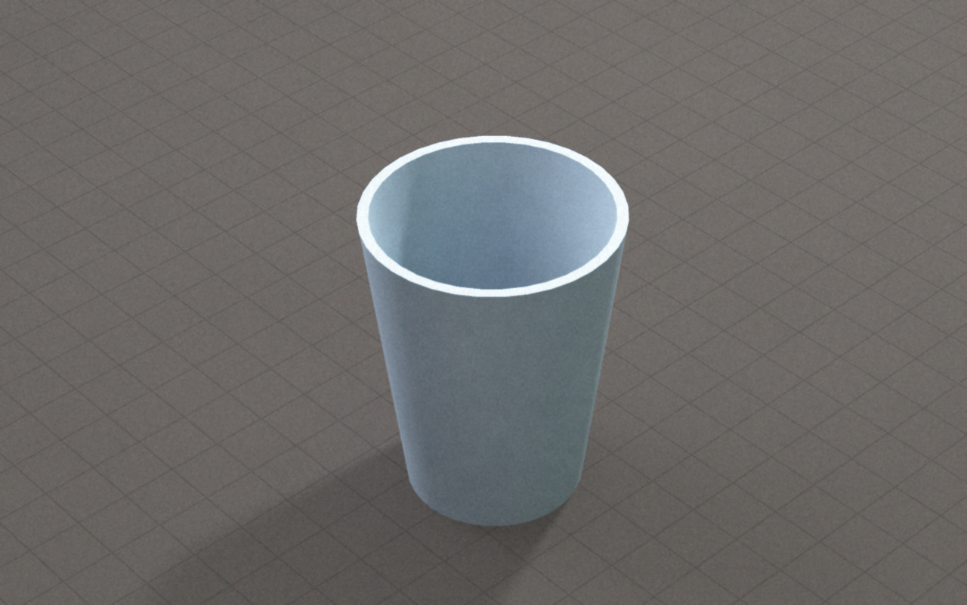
The camera is separated from the cup at (493, 351) by 24.3 inches.
Of the pair pixel (59, 175) and pixel (584, 408), the one farther out is pixel (59, 175).
Of pixel (481, 126) and pixel (545, 408), the camera is closer to pixel (545, 408).
The camera sees pixel (375, 286) at a depth of 24.7 inches.
The z-distance from the camera to pixel (534, 445) is 25.4 inches.
By my estimate, pixel (412, 319) is 24.3 inches from the camera.
Going straight from the cup at (493, 351) to pixel (584, 408) covers 1.9 inches.
Measured point to point, pixel (412, 319) and pixel (534, 445) are 2.2 inches apart.
